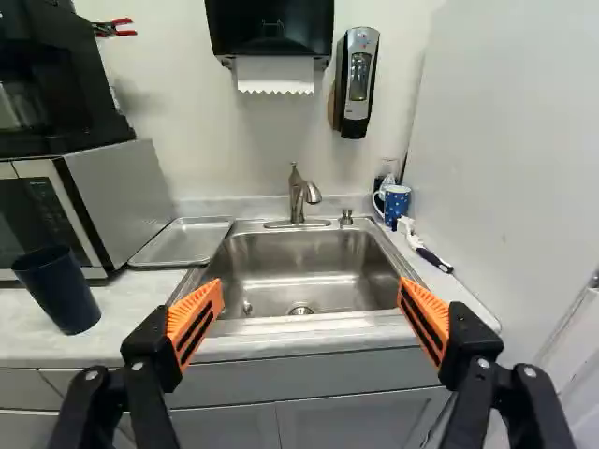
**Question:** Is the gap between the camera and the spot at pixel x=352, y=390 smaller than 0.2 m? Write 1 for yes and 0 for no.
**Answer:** 0

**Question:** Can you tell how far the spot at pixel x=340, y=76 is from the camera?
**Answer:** About 699 mm

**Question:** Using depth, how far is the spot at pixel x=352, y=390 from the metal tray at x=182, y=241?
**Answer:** About 676 mm

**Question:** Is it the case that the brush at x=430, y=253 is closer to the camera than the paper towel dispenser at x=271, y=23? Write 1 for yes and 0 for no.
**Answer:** 0

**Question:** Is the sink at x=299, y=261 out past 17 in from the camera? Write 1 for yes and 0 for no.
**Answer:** 1

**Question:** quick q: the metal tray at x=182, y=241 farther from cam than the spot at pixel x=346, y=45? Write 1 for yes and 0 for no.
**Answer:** 1

